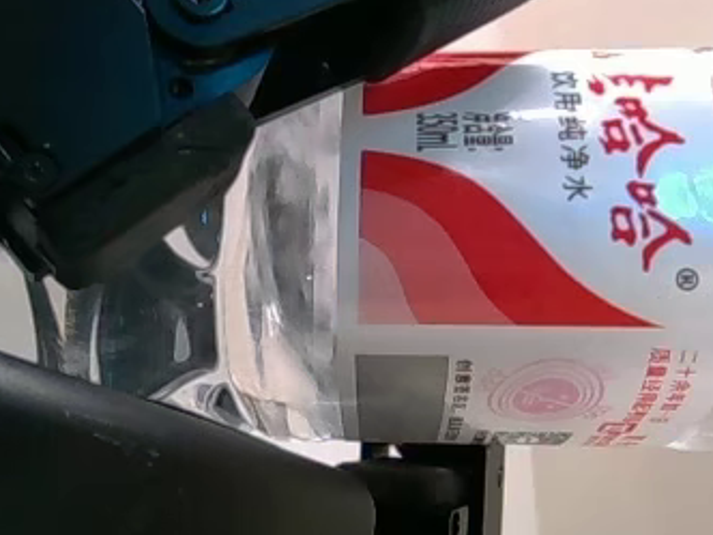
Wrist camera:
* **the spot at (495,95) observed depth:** 11 cm.
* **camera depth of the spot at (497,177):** 10 cm.
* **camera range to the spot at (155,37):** 8 cm.
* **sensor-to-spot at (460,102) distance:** 11 cm.
